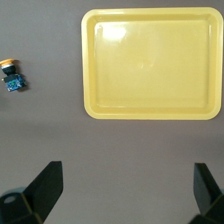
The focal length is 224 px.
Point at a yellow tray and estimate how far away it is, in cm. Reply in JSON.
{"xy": [152, 62], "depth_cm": 55.9}
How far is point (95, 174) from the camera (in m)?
0.601
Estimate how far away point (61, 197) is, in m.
0.615
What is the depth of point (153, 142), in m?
0.581
